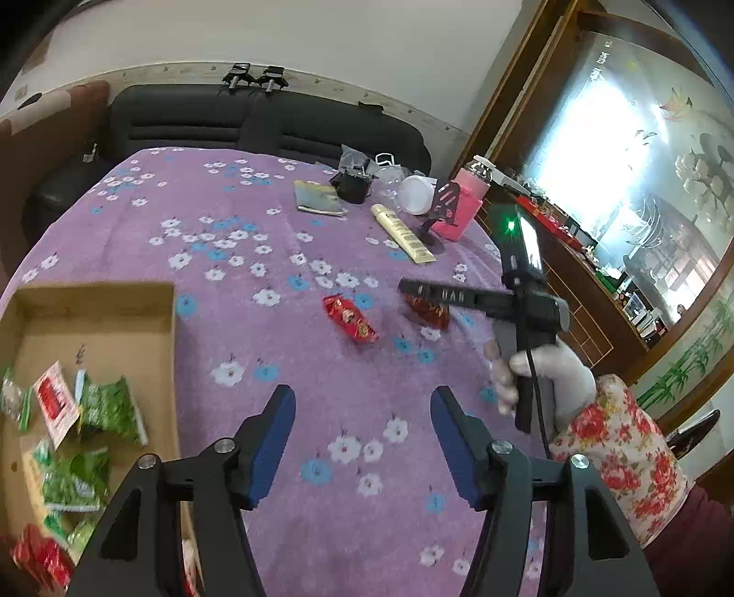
<question>How distant is the booklet at column 319, row 202 from the pink bottle at column 466, row 207? Measure in centimeters. Spell it out.</question>
<answer>twenty-seven centimetres</answer>
<question>depth of the booklet at column 319, row 202 relative to point column 258, row 399, how much more
Measure in centimeters. Spell it out.</question>
<answer>twenty-four centimetres</answer>
<question>Which one is closer to the lens, the cream tube at column 404, row 234 or the crinkled red-and-gold packet at column 431, row 315, in this image?</question>
<answer>the crinkled red-and-gold packet</answer>
<question>I need the actual distance from point column 414, row 511 to the small red candy pack at column 349, row 317, not the on-screen one. Measure in centimeters. Spell it out.</question>
<answer>nineteen centimetres</answer>
<question>Is it the black sofa at column 257, row 124 or the phone stand at column 443, row 207 that's closer to the camera?</question>
<answer>the phone stand</answer>
<question>distance from camera to the black cup at column 353, row 186? Measure in centimeters. Spell it out.</question>
<answer>forty-eight centimetres</answer>
<question>Which of point column 414, row 511 or the small red candy pack at column 349, row 317 is the shorter distance from the camera?</question>
<answer>point column 414, row 511</answer>
<question>is point column 203, row 391 nearer to camera compared to the pink bottle at column 466, row 207
Yes or no?</question>
<answer>yes</answer>
